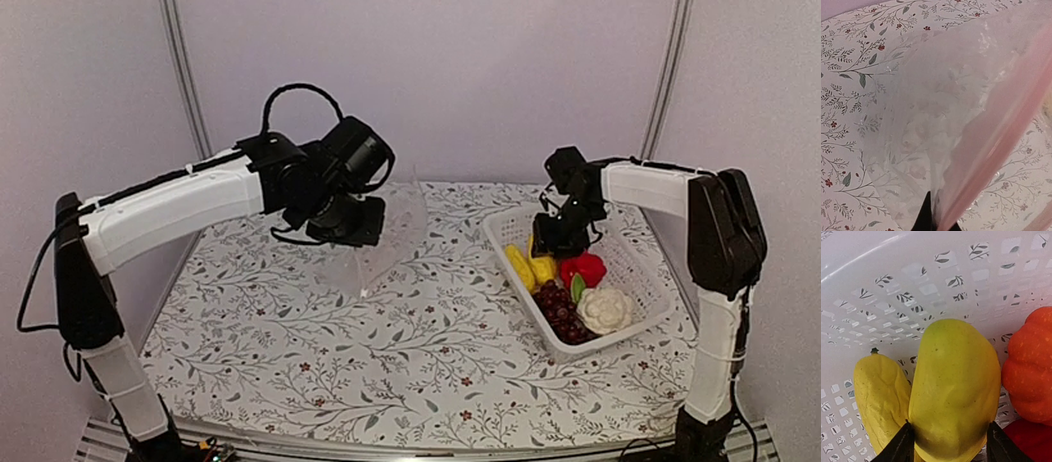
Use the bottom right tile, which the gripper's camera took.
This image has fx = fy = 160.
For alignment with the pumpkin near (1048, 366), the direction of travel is right.
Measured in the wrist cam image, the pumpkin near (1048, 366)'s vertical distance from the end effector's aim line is 5 cm up.
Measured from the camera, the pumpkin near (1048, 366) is 7 cm away.
